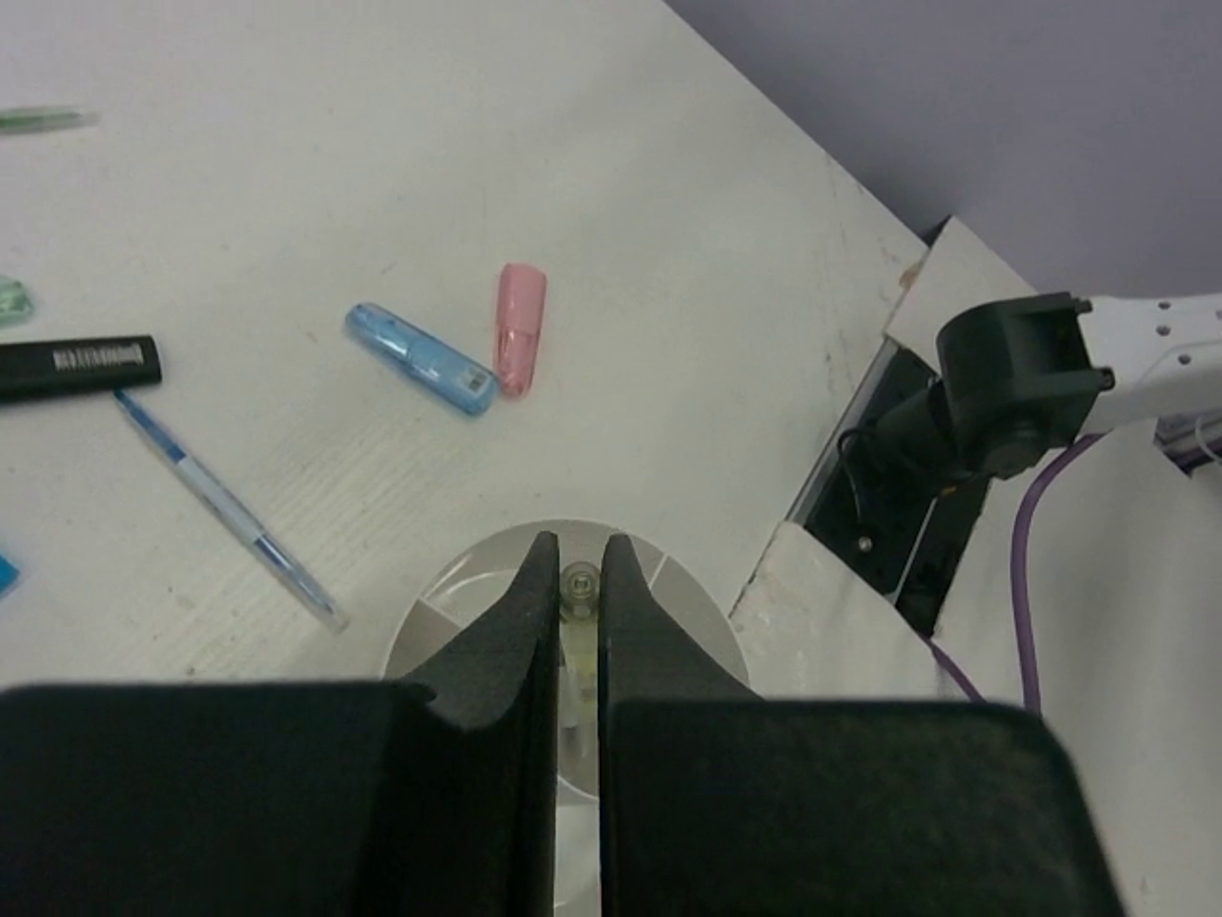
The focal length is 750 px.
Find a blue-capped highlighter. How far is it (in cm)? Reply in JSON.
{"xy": [430, 362], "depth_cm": 39.2}
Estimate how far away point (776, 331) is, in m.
0.532
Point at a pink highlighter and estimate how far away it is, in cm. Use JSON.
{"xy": [524, 285], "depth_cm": 43.9}
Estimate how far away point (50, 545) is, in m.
0.299
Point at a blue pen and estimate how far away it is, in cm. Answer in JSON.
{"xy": [197, 478], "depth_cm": 32.8}
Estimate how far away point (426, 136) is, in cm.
46.7
